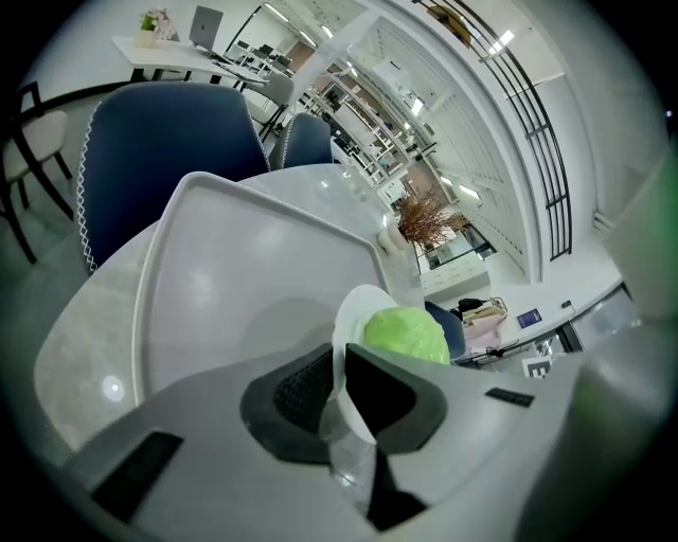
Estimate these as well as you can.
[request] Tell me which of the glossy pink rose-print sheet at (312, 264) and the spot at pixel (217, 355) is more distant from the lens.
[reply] Not in frame
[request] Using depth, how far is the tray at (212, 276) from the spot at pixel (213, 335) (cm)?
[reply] 5.5 centimetres
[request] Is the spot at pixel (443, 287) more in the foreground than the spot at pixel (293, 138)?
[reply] No
